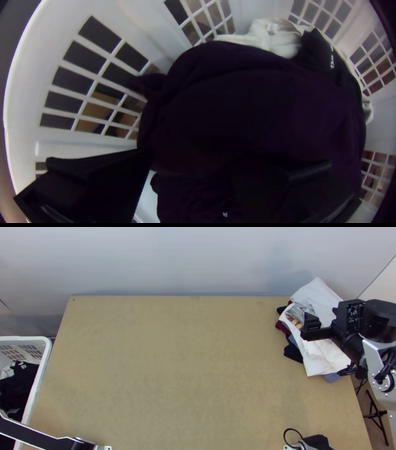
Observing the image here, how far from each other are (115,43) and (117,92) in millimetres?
53

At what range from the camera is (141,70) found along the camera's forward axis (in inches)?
5.38

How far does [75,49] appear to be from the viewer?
72 millimetres

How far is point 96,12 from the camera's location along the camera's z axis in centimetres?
6.5

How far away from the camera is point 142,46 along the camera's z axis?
4.65 inches

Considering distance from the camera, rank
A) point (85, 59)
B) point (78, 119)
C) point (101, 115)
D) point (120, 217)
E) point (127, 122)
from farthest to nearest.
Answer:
point (127, 122) → point (101, 115) → point (78, 119) → point (85, 59) → point (120, 217)

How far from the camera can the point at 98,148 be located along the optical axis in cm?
14.7

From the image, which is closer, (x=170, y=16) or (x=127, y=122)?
(x=170, y=16)

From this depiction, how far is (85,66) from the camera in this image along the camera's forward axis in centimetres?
8.7

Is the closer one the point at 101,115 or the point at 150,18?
the point at 150,18

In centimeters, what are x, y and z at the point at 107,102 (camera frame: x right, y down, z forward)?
(-8.2, -1.3, 12.9)

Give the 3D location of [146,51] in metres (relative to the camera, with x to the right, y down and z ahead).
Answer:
(-0.040, -0.061, 0.124)

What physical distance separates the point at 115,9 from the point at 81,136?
0.419 ft

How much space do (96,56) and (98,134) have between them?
92 mm

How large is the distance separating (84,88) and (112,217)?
0.10m

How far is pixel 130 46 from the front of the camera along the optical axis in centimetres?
10.9

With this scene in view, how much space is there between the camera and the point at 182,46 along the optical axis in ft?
0.49

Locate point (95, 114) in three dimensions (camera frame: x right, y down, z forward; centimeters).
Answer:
(-9.5, -0.1, 12.3)

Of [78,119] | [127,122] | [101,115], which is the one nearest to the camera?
[78,119]

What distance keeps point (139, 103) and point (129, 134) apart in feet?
0.16

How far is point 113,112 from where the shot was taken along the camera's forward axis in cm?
14.2

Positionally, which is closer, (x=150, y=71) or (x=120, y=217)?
(x=120, y=217)

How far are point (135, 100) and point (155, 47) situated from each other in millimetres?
65
